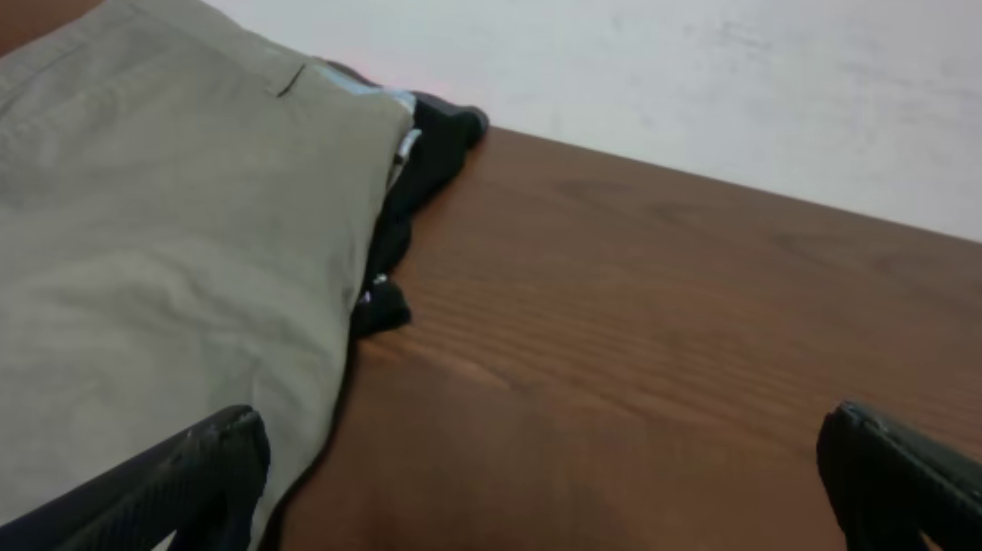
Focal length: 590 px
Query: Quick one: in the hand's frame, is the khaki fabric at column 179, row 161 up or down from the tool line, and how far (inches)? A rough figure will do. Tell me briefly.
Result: Move the gripper 2 in down.
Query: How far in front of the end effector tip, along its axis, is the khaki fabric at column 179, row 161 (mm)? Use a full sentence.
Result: For the fingertips to be even with the khaki fabric at column 179, row 161, the arm must advance 262 mm.
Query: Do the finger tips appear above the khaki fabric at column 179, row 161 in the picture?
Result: No.
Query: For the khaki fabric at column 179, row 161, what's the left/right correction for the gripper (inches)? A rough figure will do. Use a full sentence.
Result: The side offset from the fingertips to the khaki fabric at column 179, row 161 works out to 9 in left.
